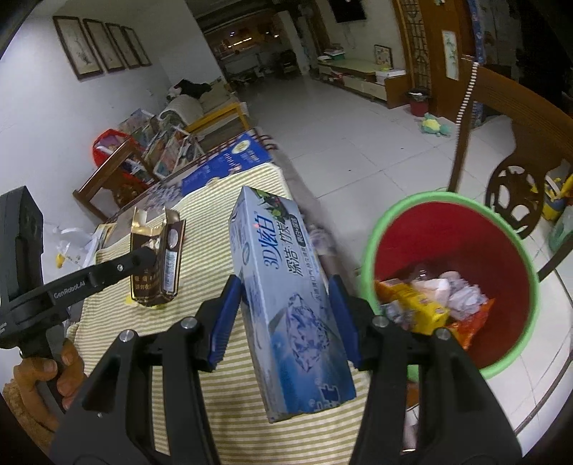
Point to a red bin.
(x=447, y=250)

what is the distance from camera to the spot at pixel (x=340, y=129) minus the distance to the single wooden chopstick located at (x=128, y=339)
no single wooden chopstick in this image

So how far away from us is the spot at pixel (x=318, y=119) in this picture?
2.266 metres

